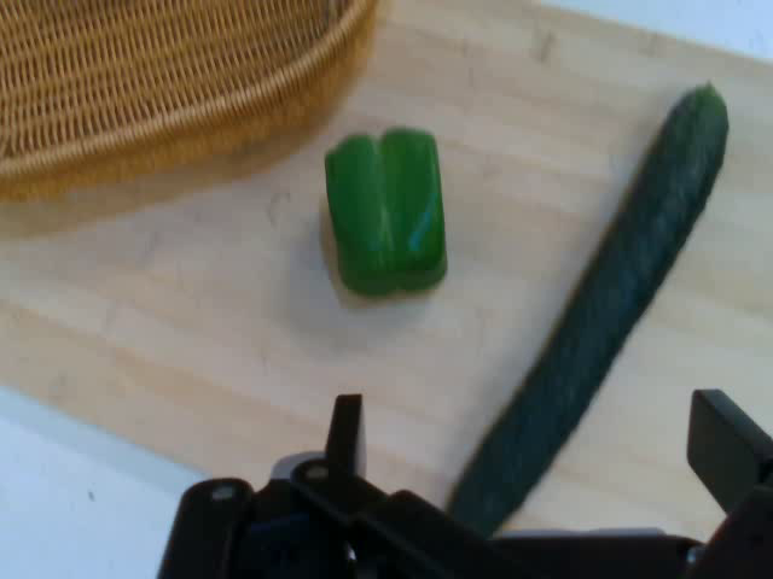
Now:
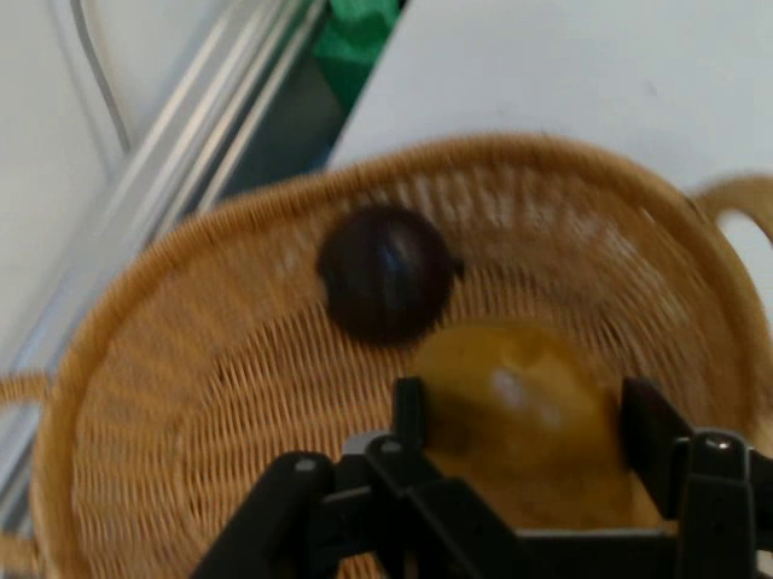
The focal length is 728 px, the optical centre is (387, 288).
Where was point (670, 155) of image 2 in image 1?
out of view
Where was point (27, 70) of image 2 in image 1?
out of view
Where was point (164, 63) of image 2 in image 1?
out of view
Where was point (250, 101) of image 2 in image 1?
out of view
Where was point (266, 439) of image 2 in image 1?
[25, 54]
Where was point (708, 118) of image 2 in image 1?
out of view
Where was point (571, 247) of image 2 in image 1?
out of view
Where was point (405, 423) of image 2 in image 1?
on the gripper
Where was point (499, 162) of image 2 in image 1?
out of view
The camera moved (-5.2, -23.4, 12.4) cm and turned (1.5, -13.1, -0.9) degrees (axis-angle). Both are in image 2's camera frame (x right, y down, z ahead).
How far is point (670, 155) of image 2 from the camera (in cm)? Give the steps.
In image 1: out of view, so can't triangulate
Depth ≈ 45.1 cm
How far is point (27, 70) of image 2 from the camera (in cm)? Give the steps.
In image 1: out of view, so can't triangulate
Depth ≈ 52.2 cm
